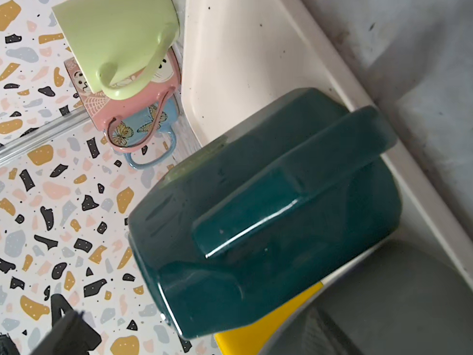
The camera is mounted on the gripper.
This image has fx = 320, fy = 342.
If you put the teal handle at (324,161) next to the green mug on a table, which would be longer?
green mug
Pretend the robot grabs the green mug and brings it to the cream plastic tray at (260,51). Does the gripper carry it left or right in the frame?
right
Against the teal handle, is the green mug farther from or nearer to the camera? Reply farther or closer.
farther
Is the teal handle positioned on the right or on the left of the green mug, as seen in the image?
right
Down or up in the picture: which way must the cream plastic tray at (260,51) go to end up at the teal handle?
down
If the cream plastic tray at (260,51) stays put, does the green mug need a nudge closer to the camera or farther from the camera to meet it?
closer
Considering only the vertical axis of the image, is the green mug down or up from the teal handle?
up
